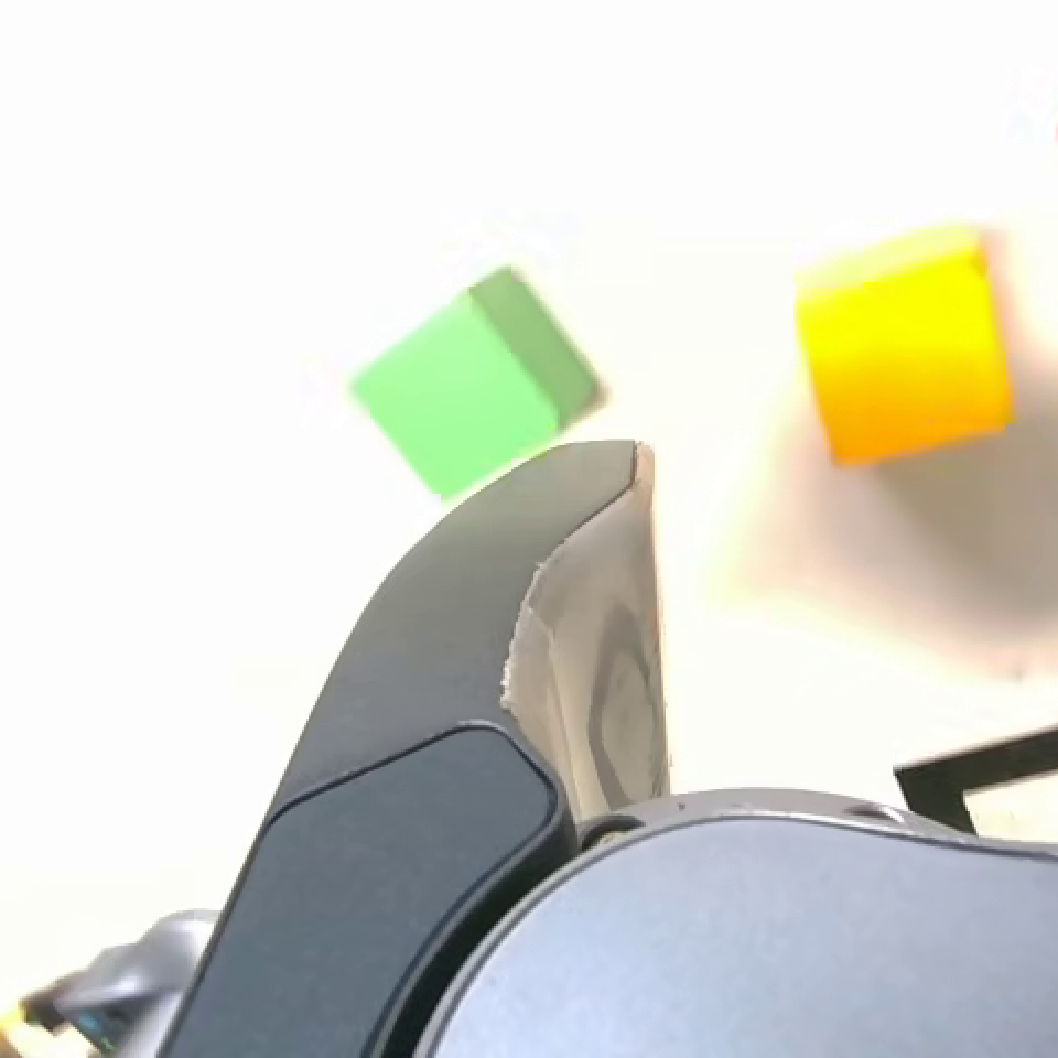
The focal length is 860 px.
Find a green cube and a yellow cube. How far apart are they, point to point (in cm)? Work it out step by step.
Green cube: pixel (488, 380), depth ≈ 19.9 cm
Yellow cube: pixel (900, 331), depth ≈ 18.1 cm
Difference in the image plane ≈ 9.0 cm
Depth difference = 19.9 - 18.1 = 1.8 cm
Distance = √(difference in the image plane² + depth difference²) = √(9.0² + 1.8²) = 9.2 cm
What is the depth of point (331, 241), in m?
0.231
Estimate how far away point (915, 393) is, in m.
0.187
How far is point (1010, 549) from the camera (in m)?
0.244
